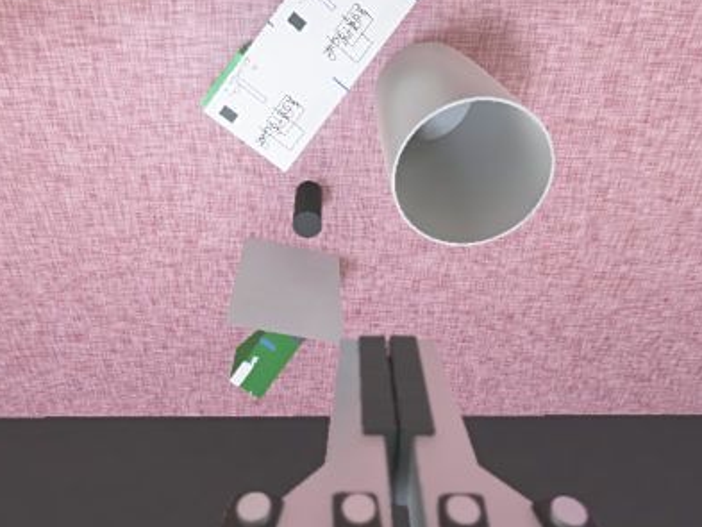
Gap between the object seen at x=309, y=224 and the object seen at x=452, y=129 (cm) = 8.7
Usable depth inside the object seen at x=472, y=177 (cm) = 18.5
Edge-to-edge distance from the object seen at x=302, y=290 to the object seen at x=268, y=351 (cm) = 1.0
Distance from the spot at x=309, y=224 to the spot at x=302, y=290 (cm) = 7.1
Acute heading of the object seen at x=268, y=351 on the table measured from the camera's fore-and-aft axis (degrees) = 50
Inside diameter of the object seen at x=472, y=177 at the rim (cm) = 10.1
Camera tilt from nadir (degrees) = 34
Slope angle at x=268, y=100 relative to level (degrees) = 16
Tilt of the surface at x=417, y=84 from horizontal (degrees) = 89
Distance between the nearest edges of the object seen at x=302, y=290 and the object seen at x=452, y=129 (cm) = 14.7
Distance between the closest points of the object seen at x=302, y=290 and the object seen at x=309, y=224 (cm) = 5.4
